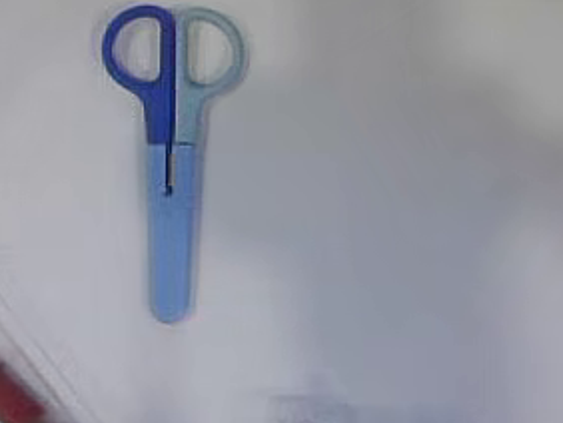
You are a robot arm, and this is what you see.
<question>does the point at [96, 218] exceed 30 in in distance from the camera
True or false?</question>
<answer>false</answer>
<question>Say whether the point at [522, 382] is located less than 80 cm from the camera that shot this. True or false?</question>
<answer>true</answer>
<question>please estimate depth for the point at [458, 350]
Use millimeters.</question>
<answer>370 mm</answer>
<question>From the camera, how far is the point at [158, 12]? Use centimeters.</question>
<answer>39.1 cm</answer>
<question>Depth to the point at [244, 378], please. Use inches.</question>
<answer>14.5 in</answer>
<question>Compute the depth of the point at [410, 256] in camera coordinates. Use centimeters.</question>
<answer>37.6 cm</answer>
